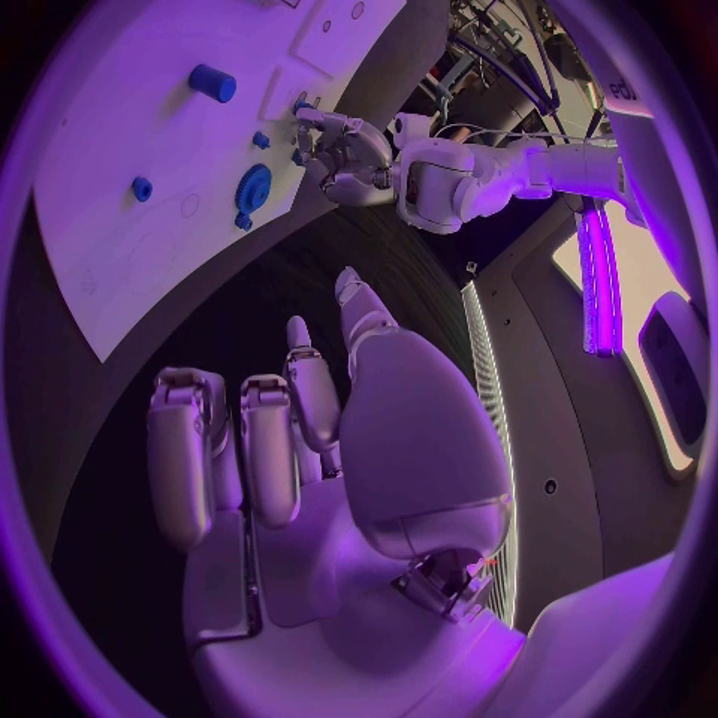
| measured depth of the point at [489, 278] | 2387 millimeters |
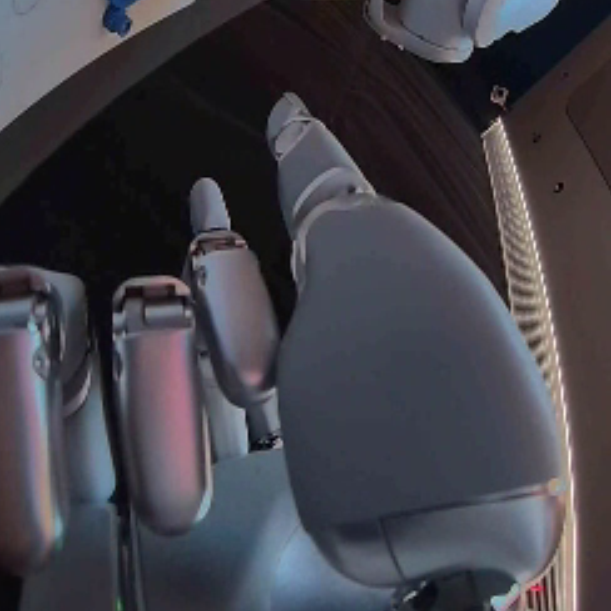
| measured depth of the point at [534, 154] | 2081 millimeters |
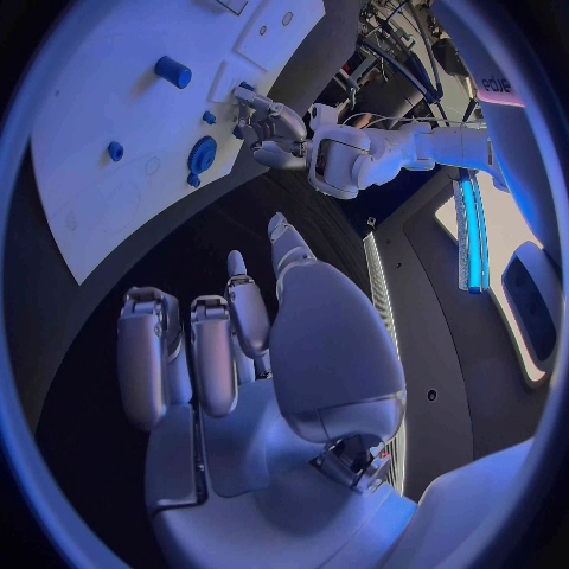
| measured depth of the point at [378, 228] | 2684 millimeters |
